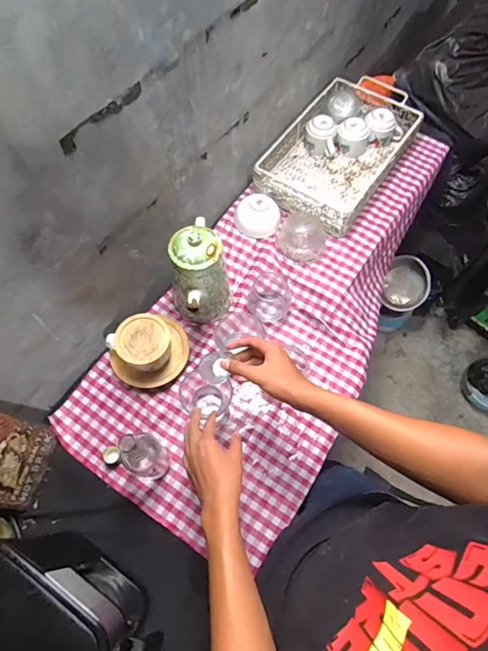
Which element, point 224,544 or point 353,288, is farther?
point 353,288

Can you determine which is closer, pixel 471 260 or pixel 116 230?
pixel 116 230

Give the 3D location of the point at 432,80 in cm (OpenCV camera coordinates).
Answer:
(48.1, -62.4, 100.5)

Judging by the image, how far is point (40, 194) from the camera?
51.0 centimetres

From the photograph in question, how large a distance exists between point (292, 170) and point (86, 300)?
630 millimetres

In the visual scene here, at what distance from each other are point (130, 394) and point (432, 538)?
600mm

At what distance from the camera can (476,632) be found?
206 mm

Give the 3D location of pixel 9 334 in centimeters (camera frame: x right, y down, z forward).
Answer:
(-35.4, 1.4, 59.4)

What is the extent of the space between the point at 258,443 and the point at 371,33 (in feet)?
4.040

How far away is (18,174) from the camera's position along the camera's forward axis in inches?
18.42

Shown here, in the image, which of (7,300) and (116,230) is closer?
(7,300)

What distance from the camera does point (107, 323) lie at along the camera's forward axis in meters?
0.823

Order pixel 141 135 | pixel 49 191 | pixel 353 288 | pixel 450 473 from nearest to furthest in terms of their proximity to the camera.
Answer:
pixel 450 473 < pixel 49 191 < pixel 141 135 < pixel 353 288

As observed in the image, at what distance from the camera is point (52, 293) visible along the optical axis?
62.7 cm

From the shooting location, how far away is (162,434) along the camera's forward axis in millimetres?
762

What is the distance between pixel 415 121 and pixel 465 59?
181 mm

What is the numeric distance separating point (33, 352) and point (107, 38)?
0.477m

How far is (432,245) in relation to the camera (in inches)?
54.17

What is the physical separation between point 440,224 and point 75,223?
45.39 inches

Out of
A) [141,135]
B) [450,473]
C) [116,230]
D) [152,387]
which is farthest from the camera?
[152,387]

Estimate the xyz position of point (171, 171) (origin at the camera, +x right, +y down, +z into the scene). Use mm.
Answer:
(-132, -281, 719)

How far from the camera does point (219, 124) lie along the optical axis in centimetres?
77.1

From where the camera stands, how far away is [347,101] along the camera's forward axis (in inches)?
40.16
